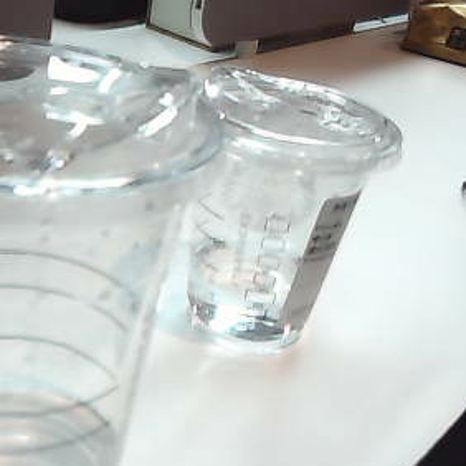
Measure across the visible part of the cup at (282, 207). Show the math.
Real span ~ 12.7 cm
Endpoints: (252, 347), (309, 84)
Span in pixels = sqrt((309 - 252)**2 + (347 - 84)**2) = 269 px
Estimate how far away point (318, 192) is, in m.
0.315
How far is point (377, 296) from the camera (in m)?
0.428
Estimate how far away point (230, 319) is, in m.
0.362
